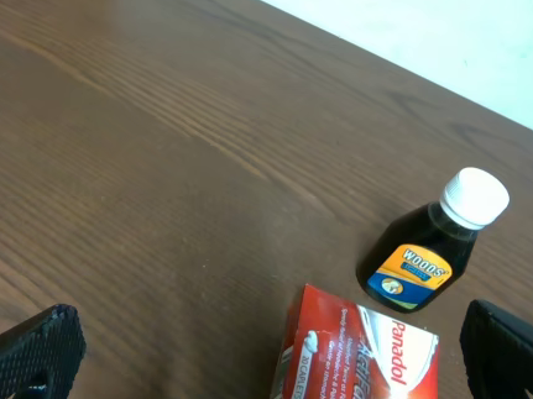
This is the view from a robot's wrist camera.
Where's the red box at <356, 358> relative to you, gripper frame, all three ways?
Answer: right 2.0 inches, down 4.2 inches and forward 3.1 inches
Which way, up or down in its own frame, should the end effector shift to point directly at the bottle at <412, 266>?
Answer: down
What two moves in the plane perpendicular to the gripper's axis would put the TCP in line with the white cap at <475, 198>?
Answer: right 4.5 inches and down 1.2 inches
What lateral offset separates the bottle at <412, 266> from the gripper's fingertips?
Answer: right 3.7 inches
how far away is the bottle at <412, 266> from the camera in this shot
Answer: 9.8 inches
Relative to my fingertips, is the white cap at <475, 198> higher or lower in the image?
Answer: higher
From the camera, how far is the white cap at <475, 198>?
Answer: 8.4 inches
